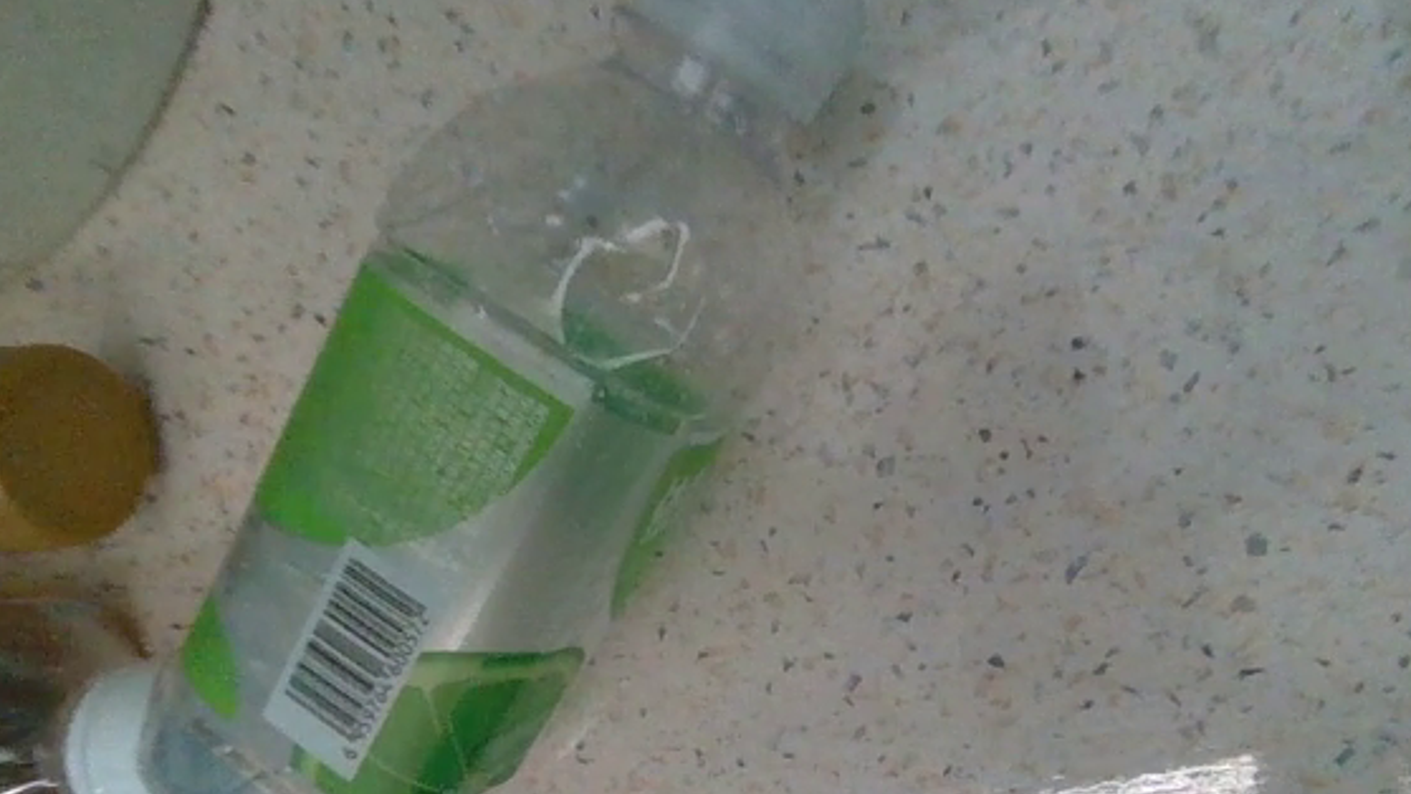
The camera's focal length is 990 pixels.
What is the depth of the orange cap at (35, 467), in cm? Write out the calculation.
Real size ≈ 3.9 cm
Edge pixels: (35, 345), (35, 552)
Apparent size = 552 − 345 = 207 px
Distance = focal length × real size / apparent size = 990 × 3.9 / 207 = 18.7 cm
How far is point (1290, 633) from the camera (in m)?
0.16
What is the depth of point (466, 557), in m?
0.14
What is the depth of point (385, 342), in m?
0.13
